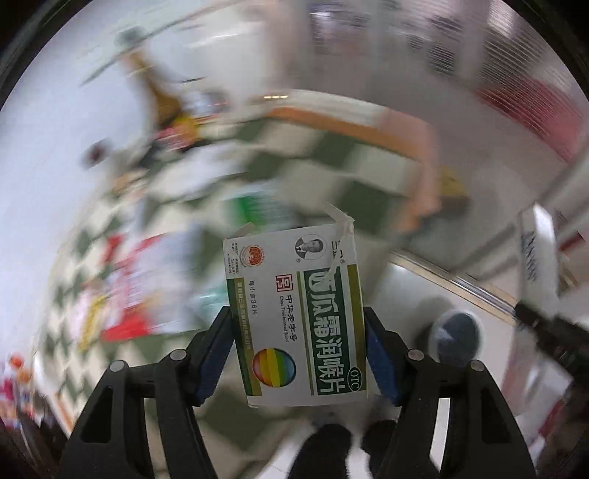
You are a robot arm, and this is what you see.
What is the range offset of the spot at (275,88) behind the spot at (287,329)? A rough figure will do. Tell me briefly.
Answer: 10 inches, approximately.
Does the spot at (266,138) appear closer to the camera than the spot at (322,264) in this picture?
Answer: no
Is the spot at (487,279) more in the foreground than the spot at (136,182)?
Answer: no
Camera distance of the spot at (272,150)? A rough figure will do. Tell me briefly.
Answer: Roughly 13 inches.
